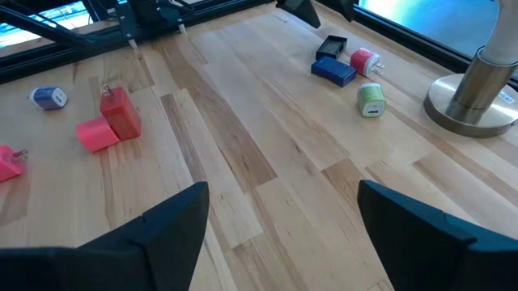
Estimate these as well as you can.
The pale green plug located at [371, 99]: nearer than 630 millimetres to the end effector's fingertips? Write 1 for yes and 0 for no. 1
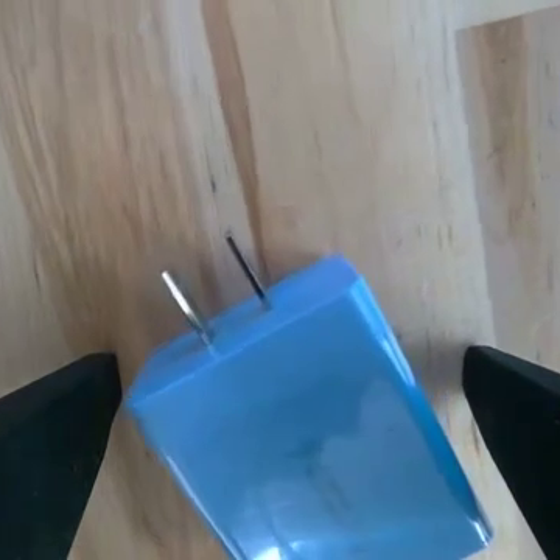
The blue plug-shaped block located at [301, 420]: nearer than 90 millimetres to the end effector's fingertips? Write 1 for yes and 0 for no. 1
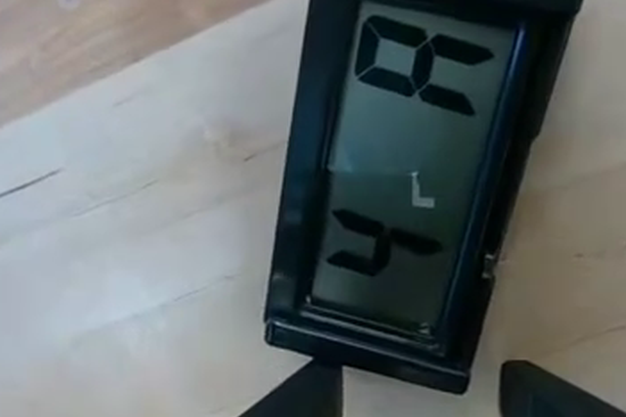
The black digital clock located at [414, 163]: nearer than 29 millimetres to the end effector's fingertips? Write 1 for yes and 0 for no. 0
